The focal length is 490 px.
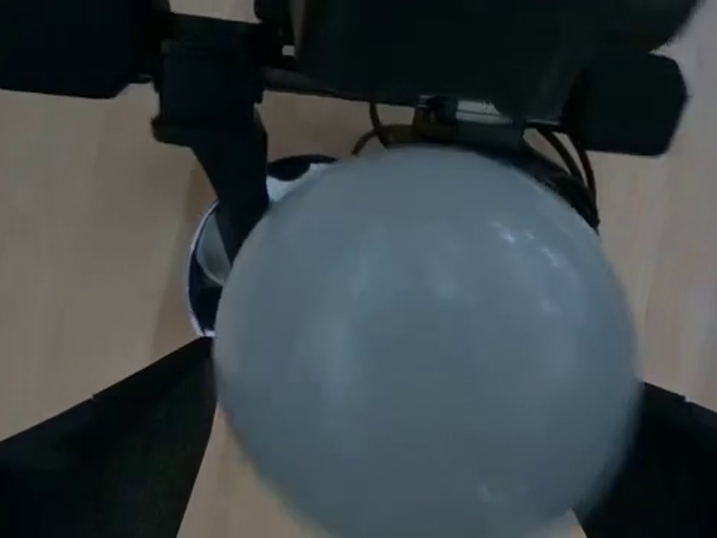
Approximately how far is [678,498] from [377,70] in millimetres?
72

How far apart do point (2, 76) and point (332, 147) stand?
16.0 cm

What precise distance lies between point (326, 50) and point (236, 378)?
0.169 feet

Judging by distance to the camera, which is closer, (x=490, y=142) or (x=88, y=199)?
(x=490, y=142)

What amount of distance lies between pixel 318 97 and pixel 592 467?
20.7 cm

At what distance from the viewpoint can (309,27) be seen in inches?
2.72

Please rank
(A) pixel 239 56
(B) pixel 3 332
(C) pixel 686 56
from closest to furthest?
(A) pixel 239 56 → (B) pixel 3 332 → (C) pixel 686 56

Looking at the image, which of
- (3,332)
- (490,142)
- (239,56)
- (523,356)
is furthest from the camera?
(3,332)

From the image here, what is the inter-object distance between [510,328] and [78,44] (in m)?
0.097

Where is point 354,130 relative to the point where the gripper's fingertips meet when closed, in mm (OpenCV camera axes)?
(-5, -88, 134)

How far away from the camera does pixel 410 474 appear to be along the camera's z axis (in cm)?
7.0

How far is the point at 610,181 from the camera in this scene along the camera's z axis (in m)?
0.277

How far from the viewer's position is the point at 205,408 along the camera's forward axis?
96 millimetres

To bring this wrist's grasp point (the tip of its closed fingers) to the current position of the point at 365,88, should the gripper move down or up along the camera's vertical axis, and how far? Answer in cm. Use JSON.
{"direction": "up", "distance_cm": 4.6}

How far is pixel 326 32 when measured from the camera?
0.221ft

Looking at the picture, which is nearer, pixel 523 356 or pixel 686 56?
pixel 523 356

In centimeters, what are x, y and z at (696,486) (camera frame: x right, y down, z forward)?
(4.4, 2.8, 6.6)

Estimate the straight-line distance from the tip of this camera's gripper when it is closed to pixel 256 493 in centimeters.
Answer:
16.2

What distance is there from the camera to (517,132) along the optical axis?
0.131m

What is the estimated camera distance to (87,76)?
3.84 inches

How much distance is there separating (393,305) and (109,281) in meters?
0.189

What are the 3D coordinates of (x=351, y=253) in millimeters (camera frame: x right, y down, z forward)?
(-1, -2, 72)

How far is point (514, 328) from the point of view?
0.230 ft

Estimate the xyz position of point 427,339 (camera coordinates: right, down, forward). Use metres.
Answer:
(0.010, 0.010, 0.070)

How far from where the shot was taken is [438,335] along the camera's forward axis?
0.230 feet

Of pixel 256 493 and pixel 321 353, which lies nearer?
pixel 321 353

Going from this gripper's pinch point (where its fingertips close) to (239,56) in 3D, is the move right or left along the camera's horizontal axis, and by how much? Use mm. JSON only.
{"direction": "left", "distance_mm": 29}
